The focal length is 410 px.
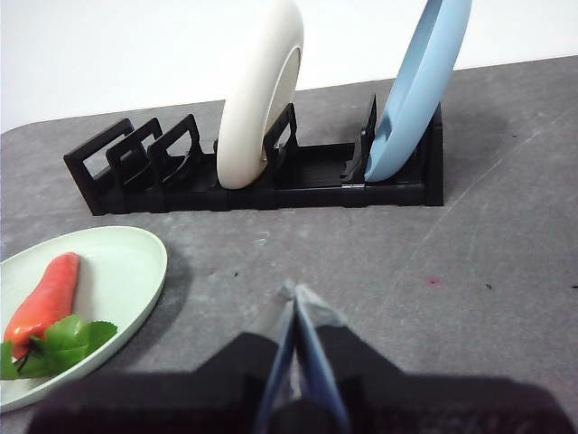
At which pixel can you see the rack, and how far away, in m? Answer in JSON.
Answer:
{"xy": [262, 197], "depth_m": 0.427}

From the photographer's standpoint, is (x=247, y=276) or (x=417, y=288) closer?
(x=417, y=288)

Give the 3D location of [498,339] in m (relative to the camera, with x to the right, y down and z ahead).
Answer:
(0.123, 0.075, 0.248)

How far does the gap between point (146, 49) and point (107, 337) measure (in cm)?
67.8

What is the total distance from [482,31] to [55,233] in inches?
27.19

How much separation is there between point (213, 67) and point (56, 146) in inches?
12.92

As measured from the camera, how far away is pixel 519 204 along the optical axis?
35.5 centimetres

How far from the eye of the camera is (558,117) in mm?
479

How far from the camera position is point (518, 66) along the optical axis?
2.162 feet

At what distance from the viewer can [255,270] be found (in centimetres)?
34.9

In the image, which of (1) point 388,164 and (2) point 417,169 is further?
(2) point 417,169

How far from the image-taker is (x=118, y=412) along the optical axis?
0.05 meters

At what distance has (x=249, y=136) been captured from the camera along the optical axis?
0.36 m

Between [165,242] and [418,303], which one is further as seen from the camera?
[165,242]

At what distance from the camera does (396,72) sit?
0.73 m

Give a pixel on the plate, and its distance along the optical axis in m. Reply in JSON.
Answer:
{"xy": [118, 272], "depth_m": 0.379}

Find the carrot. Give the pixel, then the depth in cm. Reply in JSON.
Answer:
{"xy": [45, 299], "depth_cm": 30.6}

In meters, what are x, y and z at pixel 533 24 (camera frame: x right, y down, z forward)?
(0.374, -0.302, 0.644)

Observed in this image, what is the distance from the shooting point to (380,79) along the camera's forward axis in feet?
2.43

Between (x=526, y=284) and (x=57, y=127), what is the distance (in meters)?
0.94
